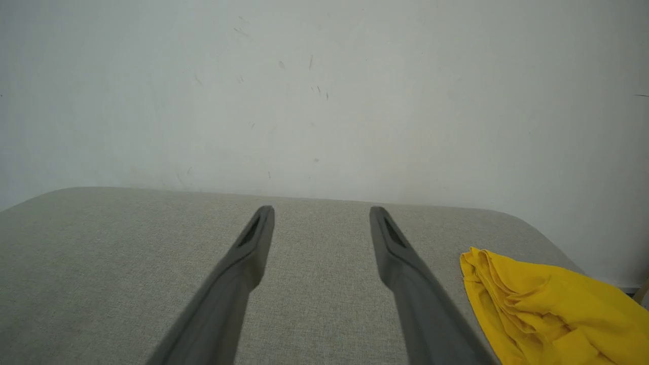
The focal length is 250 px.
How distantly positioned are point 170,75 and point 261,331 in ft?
1.961

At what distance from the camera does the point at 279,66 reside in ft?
1.767

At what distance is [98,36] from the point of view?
0.562 m

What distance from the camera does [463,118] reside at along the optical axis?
1.752ft

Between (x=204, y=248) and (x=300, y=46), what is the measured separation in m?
0.425

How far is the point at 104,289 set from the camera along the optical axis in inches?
11.06

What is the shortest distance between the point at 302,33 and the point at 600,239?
0.874m

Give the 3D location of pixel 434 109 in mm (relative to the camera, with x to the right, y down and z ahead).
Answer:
(238, -153, 534)

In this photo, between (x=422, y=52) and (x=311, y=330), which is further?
(x=422, y=52)

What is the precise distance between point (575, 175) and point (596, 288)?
38.3 centimetres

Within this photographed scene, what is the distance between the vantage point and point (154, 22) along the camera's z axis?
0.533m

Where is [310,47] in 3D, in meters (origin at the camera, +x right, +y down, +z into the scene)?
(-0.027, -0.274, 0.515)

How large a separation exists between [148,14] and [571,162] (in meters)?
0.987

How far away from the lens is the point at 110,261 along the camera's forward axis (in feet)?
1.051

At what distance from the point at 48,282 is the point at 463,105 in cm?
72.9

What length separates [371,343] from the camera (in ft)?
0.768

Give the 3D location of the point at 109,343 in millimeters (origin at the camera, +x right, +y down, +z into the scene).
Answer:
(-205, 156, 229)

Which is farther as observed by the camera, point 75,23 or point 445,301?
point 75,23

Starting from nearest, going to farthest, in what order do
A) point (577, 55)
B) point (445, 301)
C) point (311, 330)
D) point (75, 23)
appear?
1. point (445, 301)
2. point (311, 330)
3. point (577, 55)
4. point (75, 23)

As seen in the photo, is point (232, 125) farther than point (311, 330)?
Yes

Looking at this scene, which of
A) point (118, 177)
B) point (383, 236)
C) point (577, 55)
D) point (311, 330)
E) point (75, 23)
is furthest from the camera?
point (118, 177)

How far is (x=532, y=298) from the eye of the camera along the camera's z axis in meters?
0.231

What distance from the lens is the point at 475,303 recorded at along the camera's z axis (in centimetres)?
27.2
